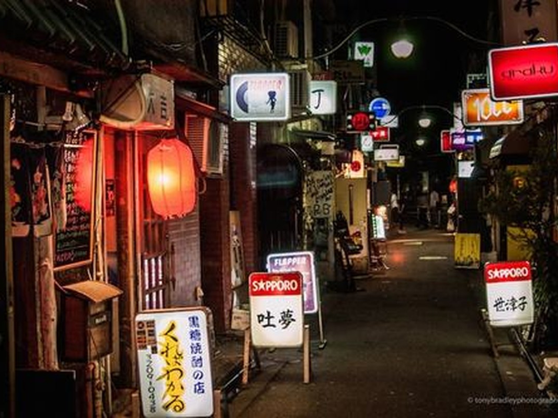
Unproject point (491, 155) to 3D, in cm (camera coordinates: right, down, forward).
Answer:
(595, -150, 1998)

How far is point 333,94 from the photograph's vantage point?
21.8 metres

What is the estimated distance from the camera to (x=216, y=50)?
1495 cm

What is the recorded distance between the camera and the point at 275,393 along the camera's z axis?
431 inches

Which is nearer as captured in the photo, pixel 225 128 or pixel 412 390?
pixel 412 390

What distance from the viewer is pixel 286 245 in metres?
18.5

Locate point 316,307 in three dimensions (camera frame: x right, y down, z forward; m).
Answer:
(0.68, 1.82, 13.18)

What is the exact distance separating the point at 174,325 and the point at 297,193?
1039 cm

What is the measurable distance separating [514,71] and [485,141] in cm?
2085

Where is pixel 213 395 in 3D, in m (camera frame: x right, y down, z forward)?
(-0.68, 1.96, 7.49)

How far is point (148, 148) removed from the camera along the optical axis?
36.5ft

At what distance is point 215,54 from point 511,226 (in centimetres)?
692

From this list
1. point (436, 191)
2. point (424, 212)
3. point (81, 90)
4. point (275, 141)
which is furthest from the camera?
point (436, 191)

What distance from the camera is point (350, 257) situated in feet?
80.7

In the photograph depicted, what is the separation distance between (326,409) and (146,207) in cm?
413

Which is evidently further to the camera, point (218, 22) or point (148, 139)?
point (218, 22)

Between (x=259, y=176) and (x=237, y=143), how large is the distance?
1.41 m

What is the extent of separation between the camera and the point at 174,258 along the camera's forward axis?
41.2 ft

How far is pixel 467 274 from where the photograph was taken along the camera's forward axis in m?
25.5

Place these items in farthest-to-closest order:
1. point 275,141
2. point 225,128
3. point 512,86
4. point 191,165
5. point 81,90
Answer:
point 275,141
point 225,128
point 512,86
point 191,165
point 81,90

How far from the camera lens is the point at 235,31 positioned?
15883 millimetres

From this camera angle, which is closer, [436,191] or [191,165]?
[191,165]

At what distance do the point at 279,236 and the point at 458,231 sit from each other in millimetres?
15110
